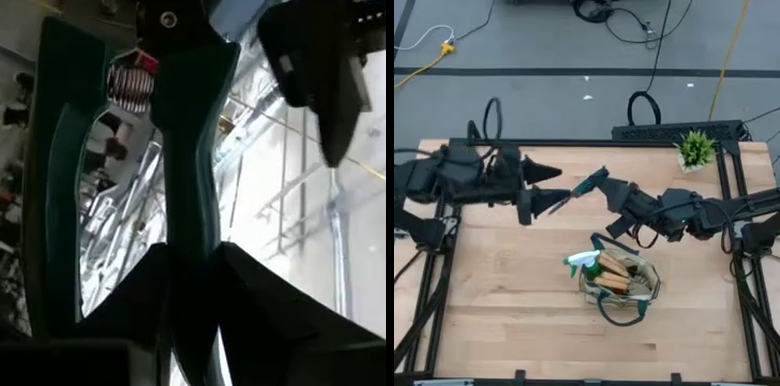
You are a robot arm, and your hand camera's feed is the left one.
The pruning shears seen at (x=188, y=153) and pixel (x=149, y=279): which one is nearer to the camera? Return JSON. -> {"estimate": "pixel (x=149, y=279)"}
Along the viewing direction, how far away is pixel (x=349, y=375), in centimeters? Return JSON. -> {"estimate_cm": 4.3}
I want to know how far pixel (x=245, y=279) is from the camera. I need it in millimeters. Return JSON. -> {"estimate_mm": 80}
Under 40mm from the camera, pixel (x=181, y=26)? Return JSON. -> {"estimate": false}
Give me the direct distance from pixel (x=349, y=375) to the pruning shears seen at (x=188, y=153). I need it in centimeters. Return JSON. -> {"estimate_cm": 6.8}
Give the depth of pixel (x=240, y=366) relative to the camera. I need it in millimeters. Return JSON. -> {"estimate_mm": 80}
